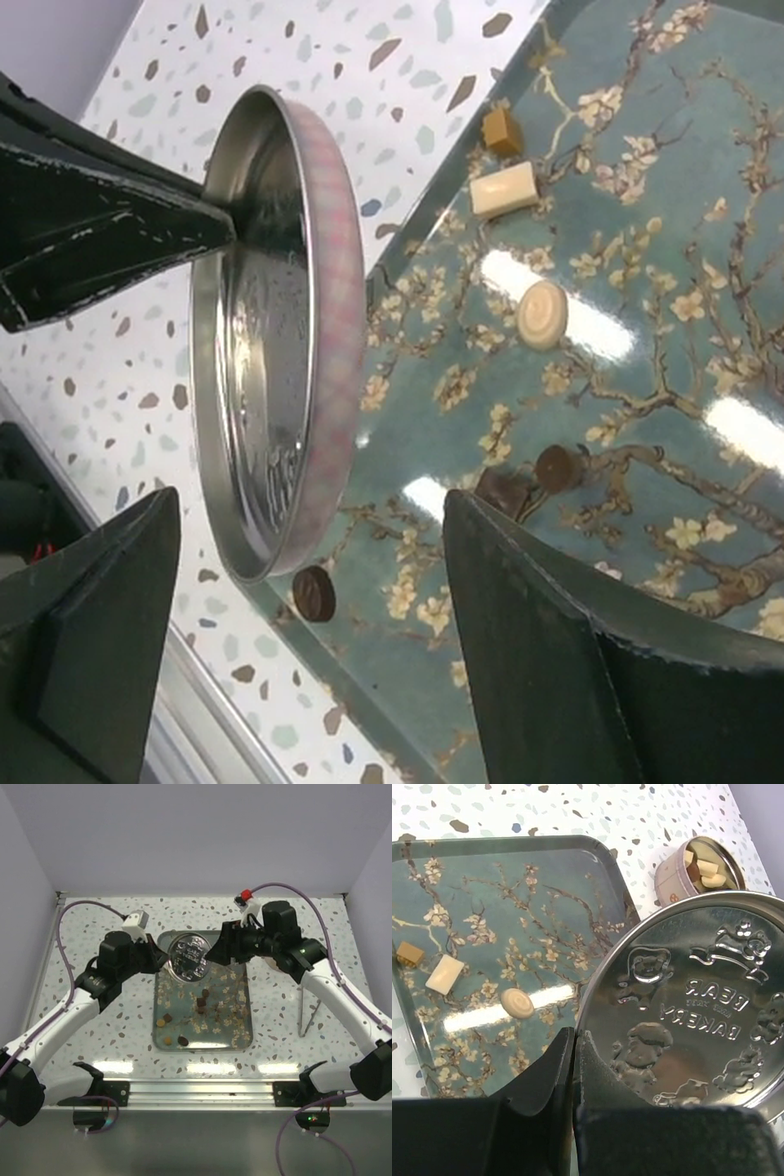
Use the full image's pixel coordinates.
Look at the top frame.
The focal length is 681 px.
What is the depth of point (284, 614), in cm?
44.3
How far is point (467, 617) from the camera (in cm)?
12.3
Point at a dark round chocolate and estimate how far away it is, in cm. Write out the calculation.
Pixel: (314, 595)
Edge pixels: (313, 565), (313, 622)
Span in the image = 622 - 565 = 57 px
Real span ≈ 3.5 cm
Depth = focal length × real span / span in the image = 681 × 3.5 / 57 = 41.8 cm
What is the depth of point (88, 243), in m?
0.228
